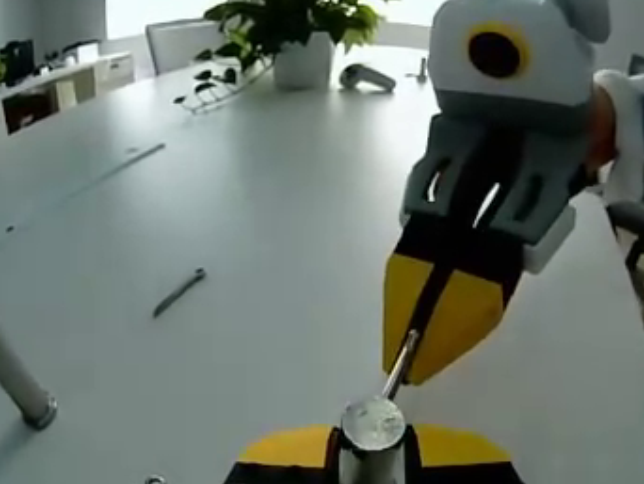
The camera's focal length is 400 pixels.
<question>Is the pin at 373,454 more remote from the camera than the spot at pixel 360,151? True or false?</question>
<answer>False</answer>
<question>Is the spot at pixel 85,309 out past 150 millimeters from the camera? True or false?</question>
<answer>True</answer>
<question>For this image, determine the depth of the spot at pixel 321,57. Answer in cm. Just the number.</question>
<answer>79.4</answer>
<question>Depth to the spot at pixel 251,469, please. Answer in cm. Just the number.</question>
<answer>8.1</answer>
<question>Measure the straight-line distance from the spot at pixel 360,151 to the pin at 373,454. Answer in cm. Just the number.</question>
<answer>41.8</answer>
